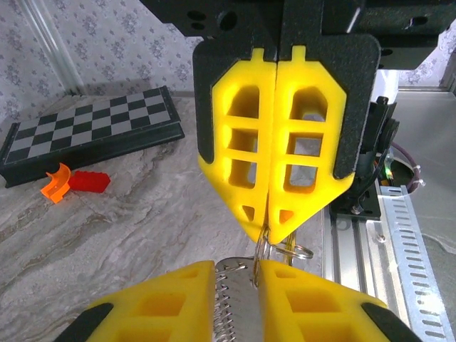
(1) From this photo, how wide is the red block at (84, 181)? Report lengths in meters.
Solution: Best guess: 0.03 m.
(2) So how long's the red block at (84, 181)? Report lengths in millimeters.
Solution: Roughly 72 mm.
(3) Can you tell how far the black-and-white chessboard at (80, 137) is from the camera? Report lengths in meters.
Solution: 0.56 m, roughly.
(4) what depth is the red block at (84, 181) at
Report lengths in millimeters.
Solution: Roughly 496 mm from the viewpoint.
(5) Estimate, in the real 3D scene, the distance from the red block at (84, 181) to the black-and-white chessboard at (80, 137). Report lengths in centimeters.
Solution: Around 11 cm.
